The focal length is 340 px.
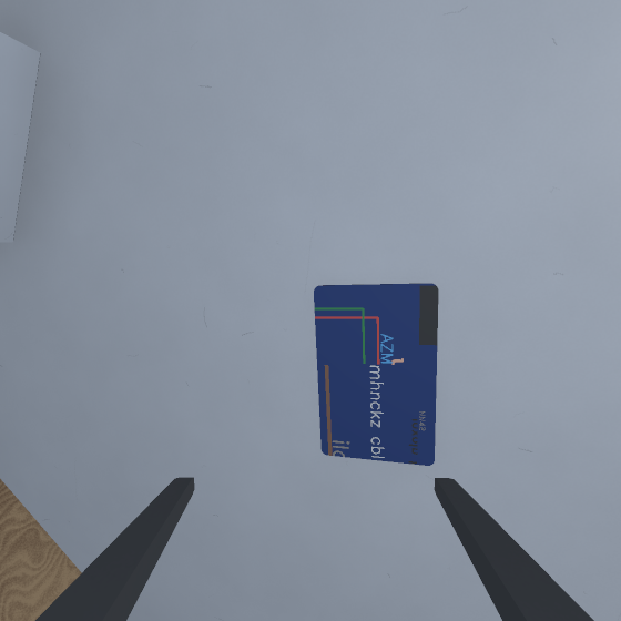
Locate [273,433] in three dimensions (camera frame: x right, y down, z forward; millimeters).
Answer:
(-19, 64, 178)

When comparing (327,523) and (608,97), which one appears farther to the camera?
(327,523)

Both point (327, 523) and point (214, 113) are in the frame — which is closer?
point (214, 113)

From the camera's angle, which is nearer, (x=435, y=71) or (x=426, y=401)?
(x=435, y=71)

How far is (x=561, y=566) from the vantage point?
155 mm

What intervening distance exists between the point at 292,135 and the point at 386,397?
12.3cm

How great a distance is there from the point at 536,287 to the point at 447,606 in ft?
0.542

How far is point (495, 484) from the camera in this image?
0.509 feet

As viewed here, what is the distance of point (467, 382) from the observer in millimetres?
149

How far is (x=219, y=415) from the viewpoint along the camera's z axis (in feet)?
0.603

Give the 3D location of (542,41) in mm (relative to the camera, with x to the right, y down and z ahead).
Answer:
(81, -94, 119)

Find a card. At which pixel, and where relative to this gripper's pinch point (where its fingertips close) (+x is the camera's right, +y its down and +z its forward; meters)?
[377, 370], offset (0.030, -0.020, 0.062)

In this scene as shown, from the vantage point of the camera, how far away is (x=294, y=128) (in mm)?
145

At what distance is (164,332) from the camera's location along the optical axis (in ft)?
0.595

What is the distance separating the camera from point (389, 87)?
0.437 feet

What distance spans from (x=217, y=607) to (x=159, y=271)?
210 mm

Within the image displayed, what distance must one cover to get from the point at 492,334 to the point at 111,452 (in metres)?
0.222

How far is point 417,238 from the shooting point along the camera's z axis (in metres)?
0.142
